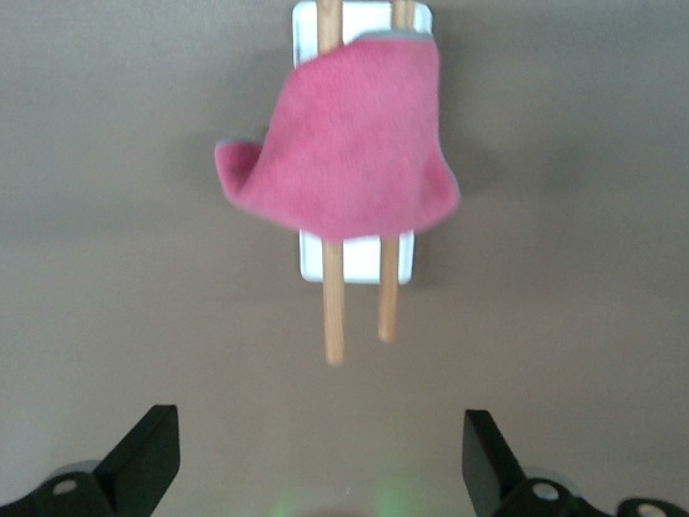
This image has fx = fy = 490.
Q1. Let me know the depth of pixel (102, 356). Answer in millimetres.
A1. The depth is 533 mm.

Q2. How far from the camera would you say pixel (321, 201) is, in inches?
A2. 11.6 in or so.

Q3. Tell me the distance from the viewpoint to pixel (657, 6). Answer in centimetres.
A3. Somewhere near 36.4 cm.

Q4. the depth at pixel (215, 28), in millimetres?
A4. The camera is 381 mm from pixel (215, 28).

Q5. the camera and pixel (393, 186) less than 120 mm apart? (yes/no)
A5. no

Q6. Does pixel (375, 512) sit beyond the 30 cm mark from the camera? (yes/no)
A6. yes

